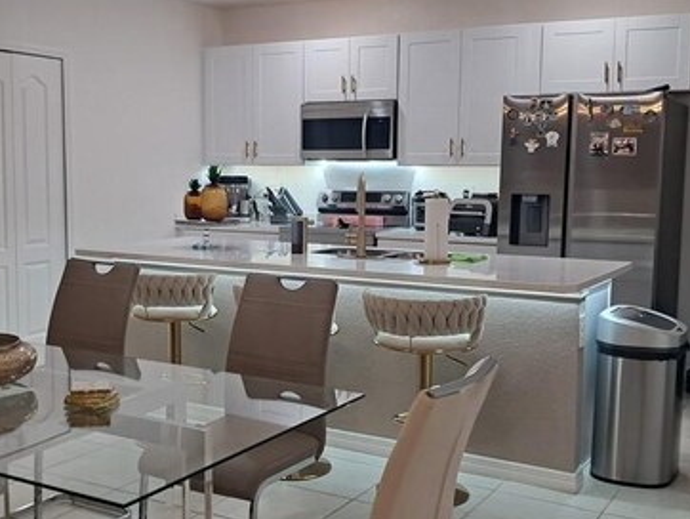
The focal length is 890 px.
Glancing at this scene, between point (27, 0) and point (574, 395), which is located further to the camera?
point (27, 0)

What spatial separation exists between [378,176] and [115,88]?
2.07 meters

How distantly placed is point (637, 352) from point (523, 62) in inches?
105

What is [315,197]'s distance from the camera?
710 cm

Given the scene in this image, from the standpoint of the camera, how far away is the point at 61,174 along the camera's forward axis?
5.90 metres

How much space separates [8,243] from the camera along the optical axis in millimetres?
5518

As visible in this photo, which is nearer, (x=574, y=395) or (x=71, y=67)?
(x=574, y=395)

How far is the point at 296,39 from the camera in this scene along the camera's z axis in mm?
7019

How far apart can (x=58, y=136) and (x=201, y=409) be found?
3.90m

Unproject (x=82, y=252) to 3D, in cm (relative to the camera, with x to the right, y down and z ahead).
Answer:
(-142, -4, 471)

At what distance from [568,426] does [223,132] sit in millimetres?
4192

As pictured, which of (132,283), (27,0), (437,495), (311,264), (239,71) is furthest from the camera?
(239,71)

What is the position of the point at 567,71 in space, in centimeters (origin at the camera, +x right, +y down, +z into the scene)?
(141, -120, 580)

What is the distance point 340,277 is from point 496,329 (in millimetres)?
717

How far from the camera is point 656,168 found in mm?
5213

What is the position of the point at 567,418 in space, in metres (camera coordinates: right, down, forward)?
(0.92, 0.67, 3.81)

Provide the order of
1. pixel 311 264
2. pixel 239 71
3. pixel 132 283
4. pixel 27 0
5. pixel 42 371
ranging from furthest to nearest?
pixel 239 71 → pixel 27 0 → pixel 311 264 → pixel 132 283 → pixel 42 371

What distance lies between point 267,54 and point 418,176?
1498 mm

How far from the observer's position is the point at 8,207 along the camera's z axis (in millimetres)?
5495

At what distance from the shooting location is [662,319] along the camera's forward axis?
3.93m

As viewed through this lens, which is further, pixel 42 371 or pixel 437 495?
pixel 42 371

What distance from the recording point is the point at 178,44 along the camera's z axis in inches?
269

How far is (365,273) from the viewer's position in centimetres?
389
